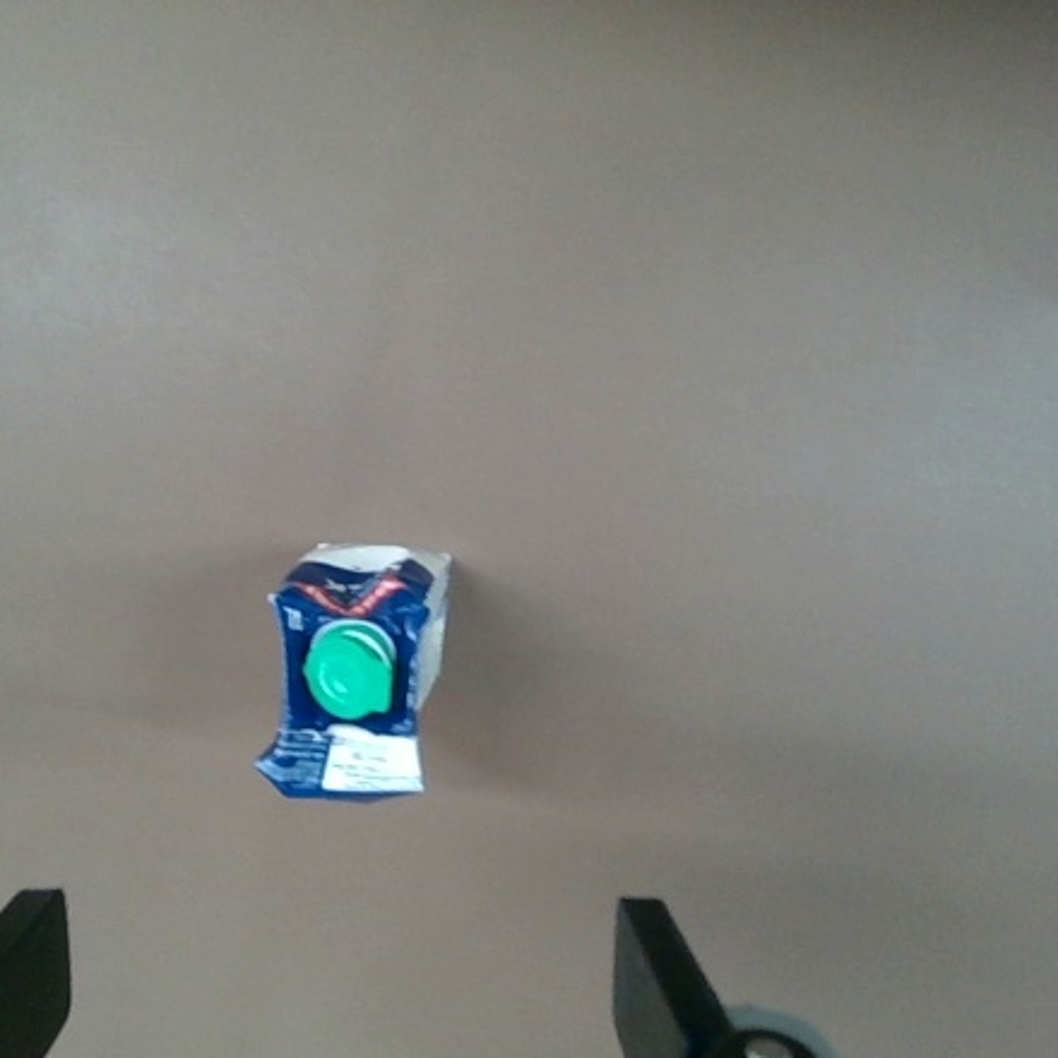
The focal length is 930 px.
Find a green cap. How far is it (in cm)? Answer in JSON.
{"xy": [349, 662], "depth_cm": 33.1}
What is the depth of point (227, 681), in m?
0.541
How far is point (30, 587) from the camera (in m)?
0.541
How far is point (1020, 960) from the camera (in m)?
0.534
